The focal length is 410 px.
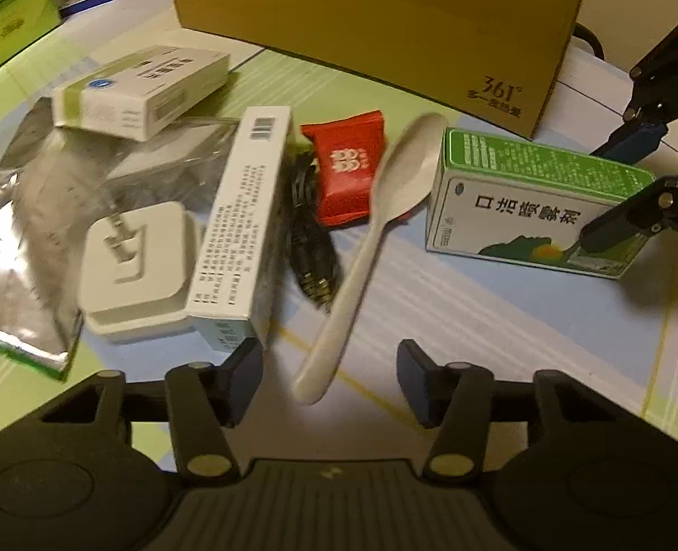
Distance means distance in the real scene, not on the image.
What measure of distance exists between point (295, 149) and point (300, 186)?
0.029 meters

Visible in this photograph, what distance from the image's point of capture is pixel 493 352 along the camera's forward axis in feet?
0.579

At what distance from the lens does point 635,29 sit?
55.7cm

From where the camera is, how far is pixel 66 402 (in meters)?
0.075

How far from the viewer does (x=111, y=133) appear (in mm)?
189

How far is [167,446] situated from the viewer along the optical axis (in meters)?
0.155

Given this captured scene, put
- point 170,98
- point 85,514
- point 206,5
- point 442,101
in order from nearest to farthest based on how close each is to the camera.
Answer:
point 85,514 → point 170,98 → point 442,101 → point 206,5

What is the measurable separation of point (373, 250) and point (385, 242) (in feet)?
0.036

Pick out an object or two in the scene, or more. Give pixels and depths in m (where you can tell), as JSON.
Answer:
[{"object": "black cable", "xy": [309, 238]}, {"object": "red packet", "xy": [345, 170], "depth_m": 0.204}, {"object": "white charger plug", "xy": [134, 265], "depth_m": 0.167}, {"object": "open cardboard box", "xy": [378, 5], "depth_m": 0.220}, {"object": "silver foil bag", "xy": [23, 249], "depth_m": 0.165}, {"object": "long white box", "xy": [244, 221], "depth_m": 0.167}]

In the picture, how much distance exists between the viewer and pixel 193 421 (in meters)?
0.075

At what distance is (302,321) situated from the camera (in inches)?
7.34

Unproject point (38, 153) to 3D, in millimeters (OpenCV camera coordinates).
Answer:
(-165, -64, 177)

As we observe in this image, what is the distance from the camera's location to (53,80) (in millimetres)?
298

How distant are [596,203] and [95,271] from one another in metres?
0.225

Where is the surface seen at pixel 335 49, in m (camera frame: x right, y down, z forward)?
(-0.002, -0.163, 0.269)

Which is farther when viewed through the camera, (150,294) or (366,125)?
(366,125)

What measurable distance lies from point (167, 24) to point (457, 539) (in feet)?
1.466

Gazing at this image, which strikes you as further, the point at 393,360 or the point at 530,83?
the point at 530,83
